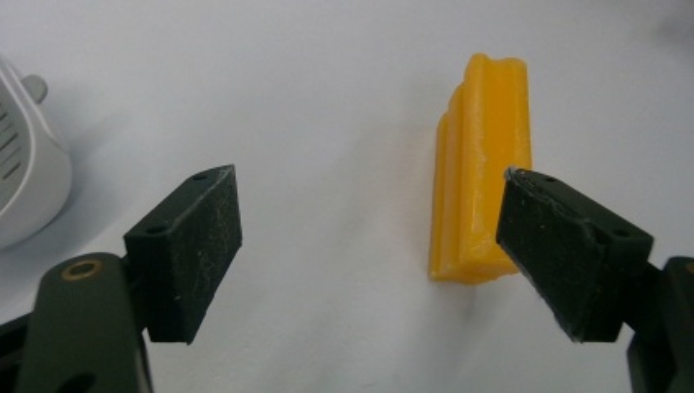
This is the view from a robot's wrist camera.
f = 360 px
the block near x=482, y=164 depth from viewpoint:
15.7cm
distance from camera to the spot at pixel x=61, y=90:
24.9cm
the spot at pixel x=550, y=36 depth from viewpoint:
27.4cm
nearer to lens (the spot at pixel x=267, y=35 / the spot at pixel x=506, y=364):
the spot at pixel x=506, y=364
